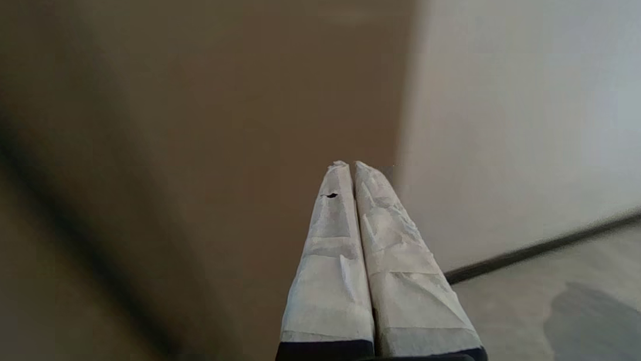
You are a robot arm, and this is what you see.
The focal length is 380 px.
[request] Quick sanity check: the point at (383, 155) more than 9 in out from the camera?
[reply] yes
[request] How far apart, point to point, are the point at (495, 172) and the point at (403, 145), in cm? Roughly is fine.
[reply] 21 cm
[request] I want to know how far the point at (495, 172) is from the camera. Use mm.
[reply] 645 mm
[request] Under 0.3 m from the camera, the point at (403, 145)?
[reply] no
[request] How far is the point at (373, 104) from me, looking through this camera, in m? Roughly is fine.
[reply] 0.47 m
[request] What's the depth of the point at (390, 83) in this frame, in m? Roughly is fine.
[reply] 0.46 m
